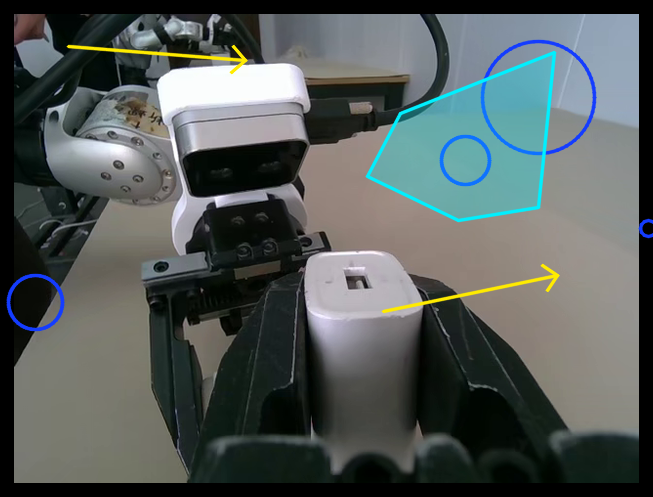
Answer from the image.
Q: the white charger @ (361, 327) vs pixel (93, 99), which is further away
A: pixel (93, 99)
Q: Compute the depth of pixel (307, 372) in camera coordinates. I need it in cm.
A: 6.8
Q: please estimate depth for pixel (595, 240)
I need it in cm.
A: 31.2
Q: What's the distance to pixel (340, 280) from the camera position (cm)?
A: 8.0
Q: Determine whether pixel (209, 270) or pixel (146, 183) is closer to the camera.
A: pixel (209, 270)
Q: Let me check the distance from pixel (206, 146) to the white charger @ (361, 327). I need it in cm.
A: 7.4
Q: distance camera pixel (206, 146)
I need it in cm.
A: 11.2
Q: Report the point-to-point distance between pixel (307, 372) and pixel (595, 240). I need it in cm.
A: 33.2
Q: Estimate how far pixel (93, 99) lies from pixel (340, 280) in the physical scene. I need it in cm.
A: 22.1
